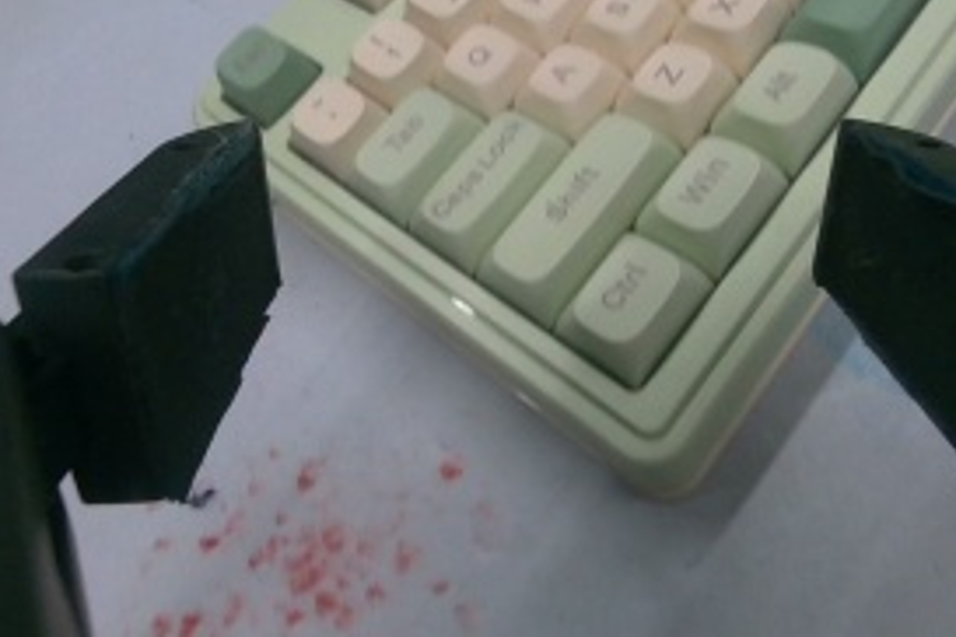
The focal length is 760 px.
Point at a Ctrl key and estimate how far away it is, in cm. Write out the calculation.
Position in the image: (625, 320)
Edge pixels: (595, 359), (675, 253)
Span in the image = √((675 - 595)² + (359 - 253)²) = 133 px
Real span ≈ 2.2 cm
Distance = focal length × real span / span in the image = 760 × 2.2 / 133 = 12.6 cm
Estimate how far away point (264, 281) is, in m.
0.100
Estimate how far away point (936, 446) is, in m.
0.125
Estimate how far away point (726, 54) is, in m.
0.144
